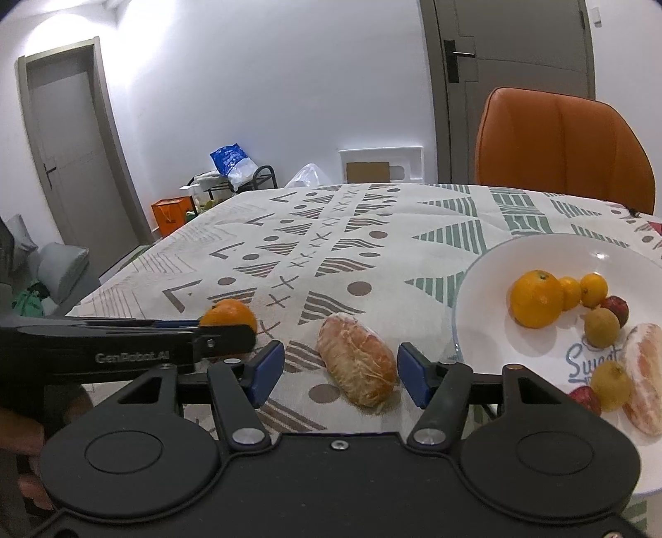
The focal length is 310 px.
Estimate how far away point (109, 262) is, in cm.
211.8
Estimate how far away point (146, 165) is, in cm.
218.1
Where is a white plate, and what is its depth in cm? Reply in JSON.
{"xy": [488, 265], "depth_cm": 19.1}
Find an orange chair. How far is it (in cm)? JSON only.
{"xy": [558, 145], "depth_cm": 51.6}
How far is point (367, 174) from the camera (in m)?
1.618
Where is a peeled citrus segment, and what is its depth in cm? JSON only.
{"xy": [357, 370], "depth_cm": 16.7}
